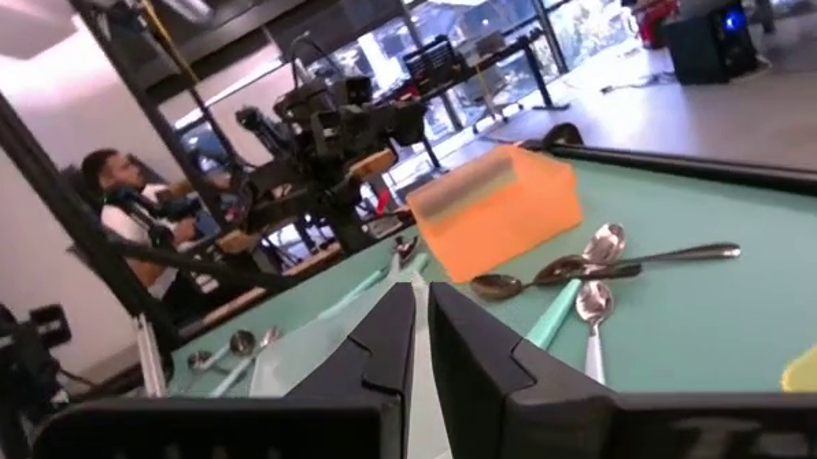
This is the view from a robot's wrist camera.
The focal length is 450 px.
<question>What side-to-side motion aligns the claw with the yellow tray at [805, 376]?
(A) 16.9 centimetres to the left
(B) 16.9 centimetres to the right</question>
<answer>(B) 16.9 centimetres to the right</answer>
<question>Forward distance along the gripper's axis, fingertips to the yellow tray at [805, 376]?
(A) 18.2 centimetres
(B) 10.5 centimetres
(C) 6.1 centimetres
(D) 3.5 centimetres</question>
<answer>(C) 6.1 centimetres</answer>
<question>on the wrist cam picture how far up or down is the yellow tray at [805, 376] from where the fingers aim
(A) 6.8 centimetres down
(B) 6.8 centimetres up</question>
<answer>(A) 6.8 centimetres down</answer>
